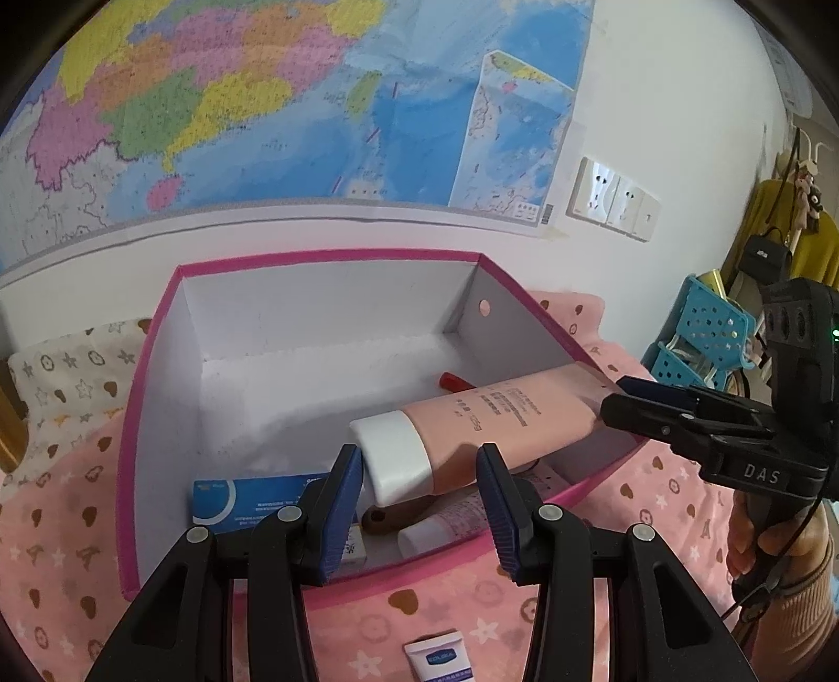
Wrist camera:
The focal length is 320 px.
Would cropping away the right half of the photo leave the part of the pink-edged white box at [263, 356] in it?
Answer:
yes
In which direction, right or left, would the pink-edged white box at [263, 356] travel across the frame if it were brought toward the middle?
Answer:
right
